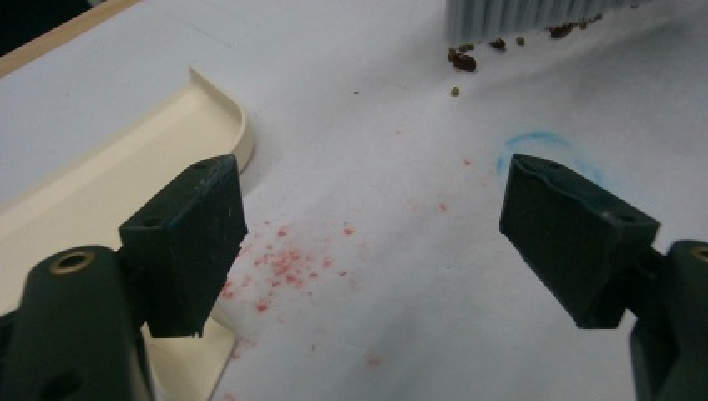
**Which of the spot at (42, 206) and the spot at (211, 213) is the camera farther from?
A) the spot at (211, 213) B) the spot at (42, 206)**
B

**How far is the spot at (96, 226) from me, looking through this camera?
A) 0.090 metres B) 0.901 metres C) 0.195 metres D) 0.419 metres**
C

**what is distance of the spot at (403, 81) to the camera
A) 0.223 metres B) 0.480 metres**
A

